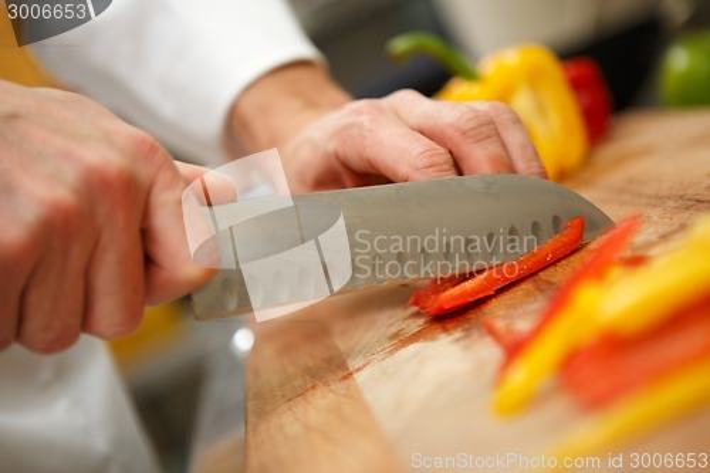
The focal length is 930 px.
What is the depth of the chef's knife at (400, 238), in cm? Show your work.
Edge pixels: (191, 296), (611, 219)
Physical size across the view ≈ 16.3 cm
Size in the image = √((611 - 191)² + (296 - 219)²) = 427 px
Depth = focal length × physical size / size in the image = 930 × 16.3 / 427 = 35.5 cm
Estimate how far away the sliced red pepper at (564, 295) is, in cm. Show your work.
Edge pixels: (497, 344), (639, 214)
Physical size across the view ≈ 5.9 cm
Size in the image = √((639 - 497)² + (344 - 214)²) = 193 px
Depth = focal length × physical size / size in the image = 930 × 5.9 / 193 = 28.4 cm
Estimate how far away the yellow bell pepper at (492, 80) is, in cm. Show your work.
Edge pixels: (403, 33), (583, 161)
Physical size across the view ≈ 14.5 cm
Size in the image = √((583 - 403)² + (161 - 33)²) = 221 px
Depth = focal length × physical size / size in the image = 930 × 14.5 / 221 = 61.0 cm
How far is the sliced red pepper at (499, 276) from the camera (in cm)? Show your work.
Edge pixels: (411, 305), (584, 227)
Physical size across the view ≈ 7.2 cm
Size in the image = √((584 - 411)² + (305 - 227)²) = 190 px
Depth = focal length × physical size / size in the image = 930 × 7.2 / 190 = 35.2 cm
